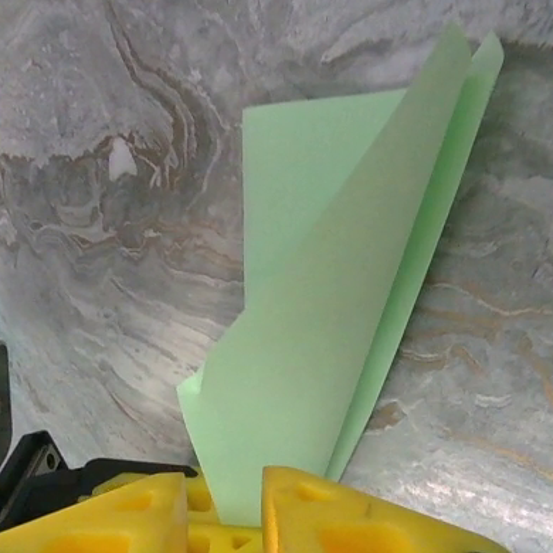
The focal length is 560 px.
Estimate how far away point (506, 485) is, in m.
0.131
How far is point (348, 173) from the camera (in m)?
0.153
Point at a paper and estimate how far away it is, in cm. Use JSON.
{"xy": [348, 306], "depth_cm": 13.0}
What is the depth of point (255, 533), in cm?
16.5
